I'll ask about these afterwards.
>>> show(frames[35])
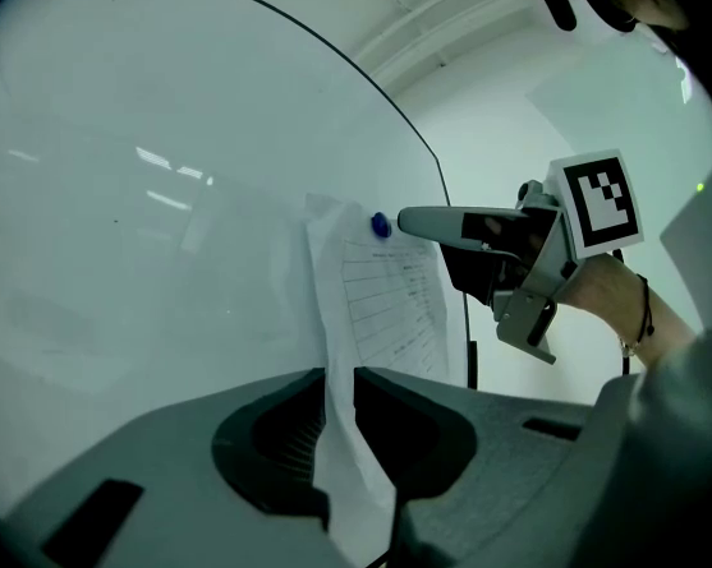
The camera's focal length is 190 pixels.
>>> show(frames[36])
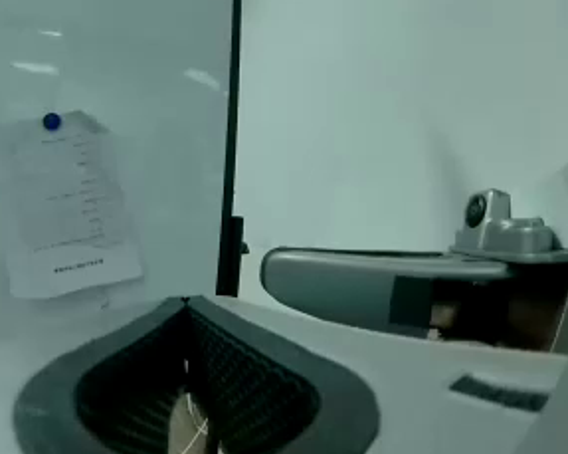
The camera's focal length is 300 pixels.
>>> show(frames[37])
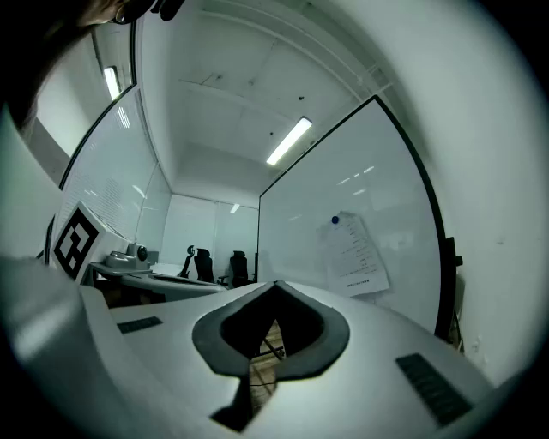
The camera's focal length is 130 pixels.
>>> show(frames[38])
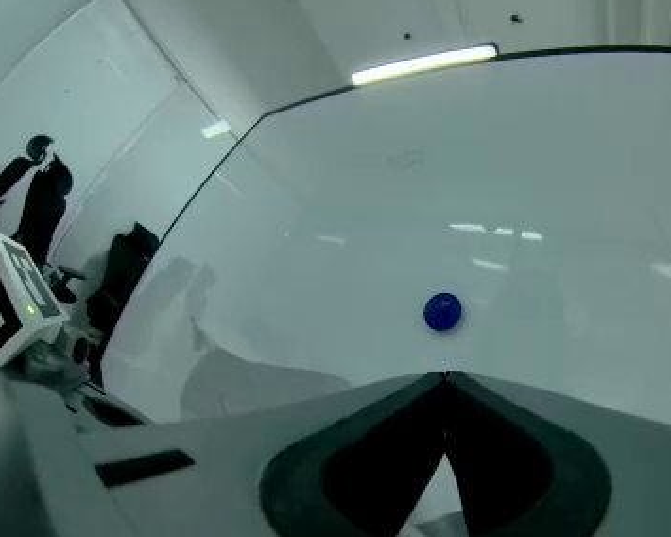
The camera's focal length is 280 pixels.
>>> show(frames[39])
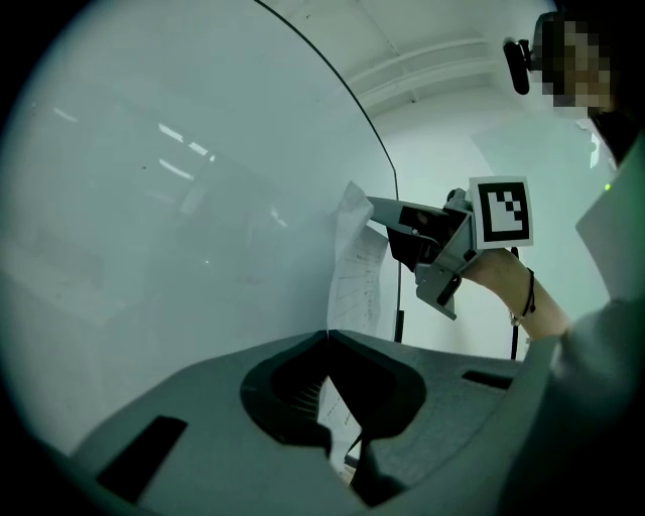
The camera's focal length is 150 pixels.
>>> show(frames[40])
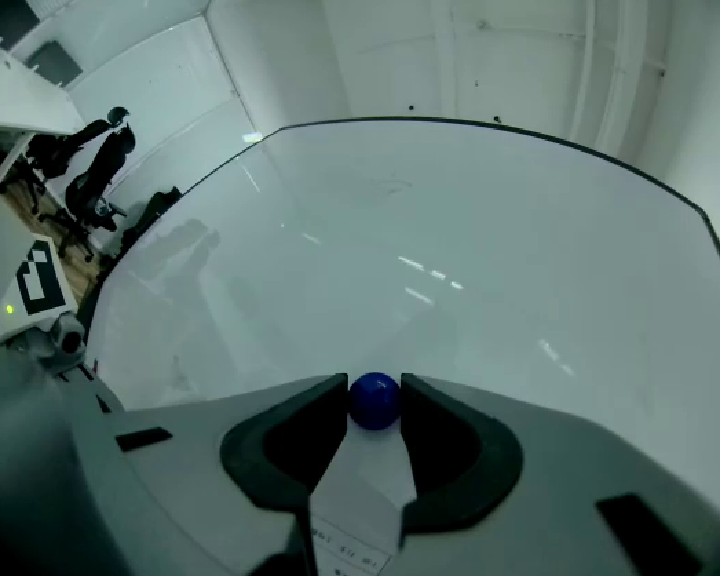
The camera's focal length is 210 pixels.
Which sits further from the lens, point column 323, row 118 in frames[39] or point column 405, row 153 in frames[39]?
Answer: point column 405, row 153 in frames[39]
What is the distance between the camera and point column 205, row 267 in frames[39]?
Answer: 8.0 cm
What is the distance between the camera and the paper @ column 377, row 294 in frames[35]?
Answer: 17.5 cm
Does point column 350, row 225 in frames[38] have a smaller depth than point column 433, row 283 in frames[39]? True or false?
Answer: false
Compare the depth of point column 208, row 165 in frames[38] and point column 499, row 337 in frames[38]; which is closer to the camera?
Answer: point column 499, row 337 in frames[38]
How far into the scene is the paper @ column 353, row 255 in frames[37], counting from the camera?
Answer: 38.9 cm
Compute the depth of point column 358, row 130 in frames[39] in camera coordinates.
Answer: 31.1 cm
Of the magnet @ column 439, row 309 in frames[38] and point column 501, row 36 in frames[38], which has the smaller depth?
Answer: the magnet @ column 439, row 309 in frames[38]
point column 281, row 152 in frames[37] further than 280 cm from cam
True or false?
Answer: false
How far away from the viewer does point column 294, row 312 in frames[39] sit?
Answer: 13.0 cm
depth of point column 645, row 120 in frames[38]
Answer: 14.2 cm
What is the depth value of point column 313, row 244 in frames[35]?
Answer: 13.3 cm
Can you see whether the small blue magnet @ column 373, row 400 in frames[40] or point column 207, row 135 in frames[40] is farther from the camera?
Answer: point column 207, row 135 in frames[40]
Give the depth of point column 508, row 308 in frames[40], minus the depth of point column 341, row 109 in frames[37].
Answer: -158.2 cm
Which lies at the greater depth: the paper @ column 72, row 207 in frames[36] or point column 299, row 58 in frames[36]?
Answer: point column 299, row 58 in frames[36]
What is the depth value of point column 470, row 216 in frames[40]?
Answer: 16.1 cm
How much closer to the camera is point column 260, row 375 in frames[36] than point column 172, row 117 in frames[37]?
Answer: 169.1 cm
